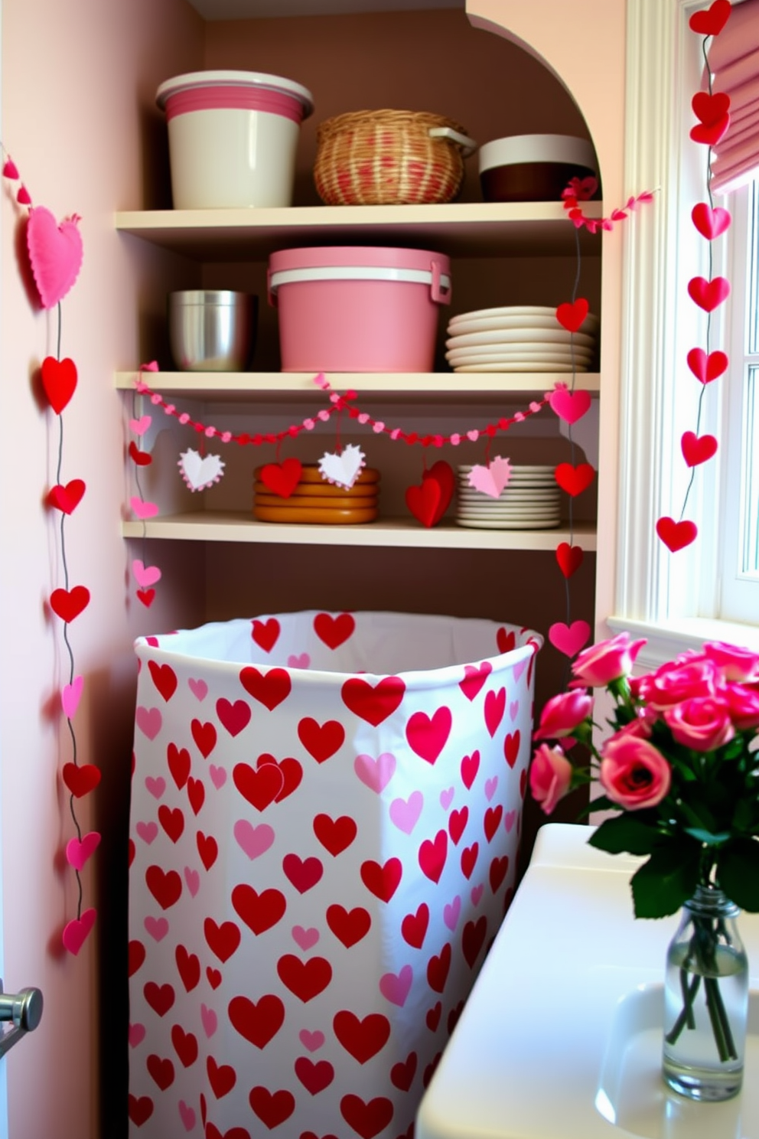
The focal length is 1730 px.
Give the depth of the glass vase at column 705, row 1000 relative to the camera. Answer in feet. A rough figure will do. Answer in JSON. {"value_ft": 5}
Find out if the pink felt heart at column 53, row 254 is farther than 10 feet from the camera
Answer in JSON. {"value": false}
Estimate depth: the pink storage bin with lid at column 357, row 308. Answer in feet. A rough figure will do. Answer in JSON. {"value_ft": 8}
